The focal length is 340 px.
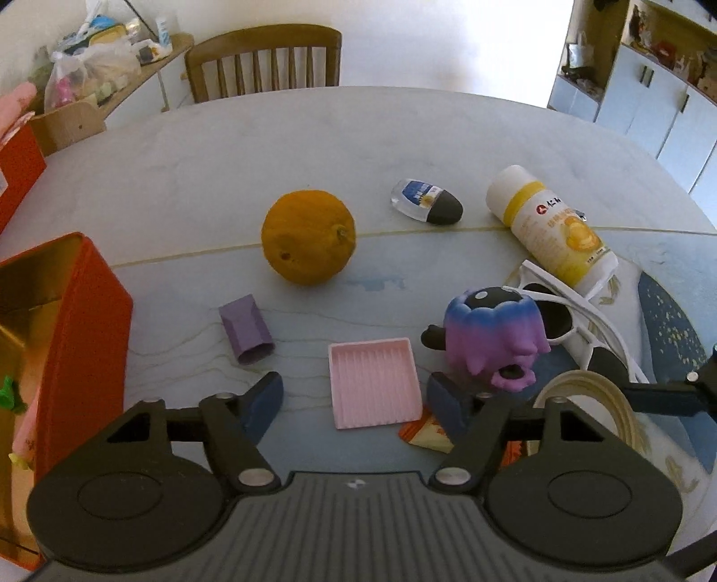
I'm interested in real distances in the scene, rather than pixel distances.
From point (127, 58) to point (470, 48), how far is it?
1.01m

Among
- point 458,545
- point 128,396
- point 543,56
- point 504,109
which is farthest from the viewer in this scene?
point 543,56

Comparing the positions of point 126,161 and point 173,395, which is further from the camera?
point 126,161

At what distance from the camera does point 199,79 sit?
743 mm

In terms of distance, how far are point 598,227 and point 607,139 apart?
312 mm

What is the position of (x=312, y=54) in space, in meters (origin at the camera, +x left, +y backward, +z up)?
(0.125, -0.770, 0.699)

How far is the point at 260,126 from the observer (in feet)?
1.07

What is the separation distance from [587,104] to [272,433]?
291.7 centimetres

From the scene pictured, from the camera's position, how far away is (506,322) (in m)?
0.13

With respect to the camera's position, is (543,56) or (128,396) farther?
(543,56)

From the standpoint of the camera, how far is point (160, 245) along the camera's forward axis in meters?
0.22

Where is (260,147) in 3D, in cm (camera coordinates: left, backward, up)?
(9.4, -29.8, 15.0)

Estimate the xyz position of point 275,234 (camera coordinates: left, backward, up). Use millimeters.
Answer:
(42, -168, 33)

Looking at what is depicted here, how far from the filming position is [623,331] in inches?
7.35

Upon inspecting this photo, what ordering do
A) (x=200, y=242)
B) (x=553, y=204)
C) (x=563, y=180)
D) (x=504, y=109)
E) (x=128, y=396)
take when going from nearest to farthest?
(x=128, y=396), (x=553, y=204), (x=200, y=242), (x=563, y=180), (x=504, y=109)

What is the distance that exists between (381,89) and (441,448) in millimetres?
438

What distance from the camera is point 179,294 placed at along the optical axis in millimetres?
195

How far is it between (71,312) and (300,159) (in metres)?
0.23

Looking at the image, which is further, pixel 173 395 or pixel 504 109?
pixel 504 109

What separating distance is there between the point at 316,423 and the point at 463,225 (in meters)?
0.17

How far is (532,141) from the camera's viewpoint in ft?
1.10

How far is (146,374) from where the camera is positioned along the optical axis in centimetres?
16.3

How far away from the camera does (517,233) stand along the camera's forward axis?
21.6 centimetres
